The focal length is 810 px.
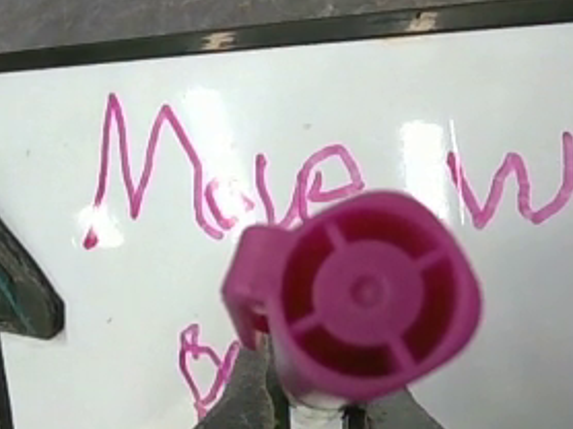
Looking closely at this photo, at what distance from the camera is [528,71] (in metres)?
0.17

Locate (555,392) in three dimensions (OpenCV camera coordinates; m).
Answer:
(0.059, 0.039, 0.171)

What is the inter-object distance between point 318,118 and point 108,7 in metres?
0.34

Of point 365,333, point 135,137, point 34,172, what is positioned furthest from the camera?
point 34,172

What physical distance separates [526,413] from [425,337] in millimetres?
116

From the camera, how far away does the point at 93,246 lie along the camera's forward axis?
9.29 inches

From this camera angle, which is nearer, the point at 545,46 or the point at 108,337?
the point at 545,46

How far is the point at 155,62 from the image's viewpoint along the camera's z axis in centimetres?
21.7

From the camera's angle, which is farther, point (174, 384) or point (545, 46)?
point (174, 384)

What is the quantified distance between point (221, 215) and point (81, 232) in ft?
0.17

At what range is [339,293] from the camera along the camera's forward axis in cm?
7.2

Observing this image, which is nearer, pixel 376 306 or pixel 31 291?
pixel 376 306

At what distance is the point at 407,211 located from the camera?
0.239 ft

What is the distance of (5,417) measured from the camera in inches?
10.67

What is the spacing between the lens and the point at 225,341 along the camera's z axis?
0.21 meters

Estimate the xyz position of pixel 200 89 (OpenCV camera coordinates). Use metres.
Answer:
(-0.022, -0.032, 0.210)

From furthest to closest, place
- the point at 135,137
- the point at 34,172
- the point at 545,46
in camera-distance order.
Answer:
1. the point at 34,172
2. the point at 135,137
3. the point at 545,46

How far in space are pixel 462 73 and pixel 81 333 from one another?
13.8cm

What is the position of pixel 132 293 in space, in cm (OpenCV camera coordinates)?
(-4.3, 2.3, 23.0)

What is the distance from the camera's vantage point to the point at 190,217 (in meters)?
0.22

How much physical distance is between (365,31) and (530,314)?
7.4 centimetres

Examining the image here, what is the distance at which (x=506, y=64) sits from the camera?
0.559 ft

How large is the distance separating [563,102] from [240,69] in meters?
0.08
